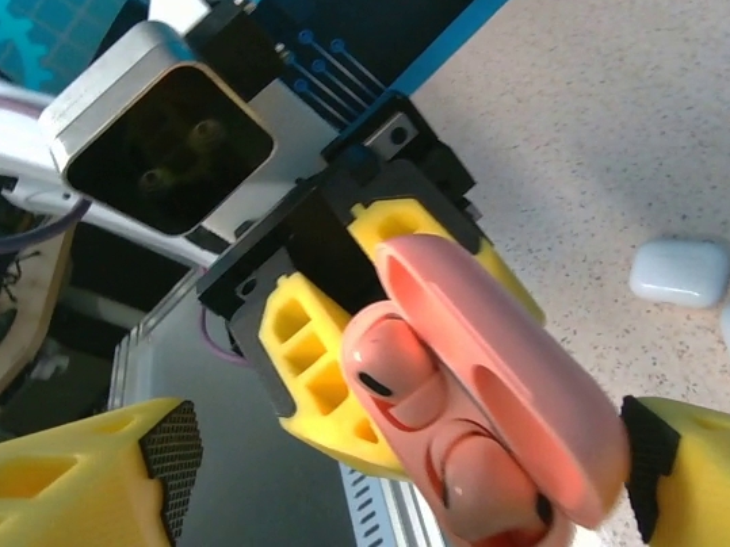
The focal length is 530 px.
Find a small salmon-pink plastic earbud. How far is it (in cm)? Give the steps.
Pixel: (389, 360)
Edge pixels: (364, 333), (437, 415)
Size in pixels = √((437 - 364)² + (415 - 333)²) = 110 px
Physical size ≈ 2.0 cm
Depth = focal length × physical size / size in pixels = 530 × 2.0 / 110 = 9.6 cm
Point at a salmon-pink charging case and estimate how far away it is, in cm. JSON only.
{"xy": [476, 398], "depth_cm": 9.2}
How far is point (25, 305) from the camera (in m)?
1.613
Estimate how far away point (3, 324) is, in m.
1.644
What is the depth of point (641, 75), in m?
0.464
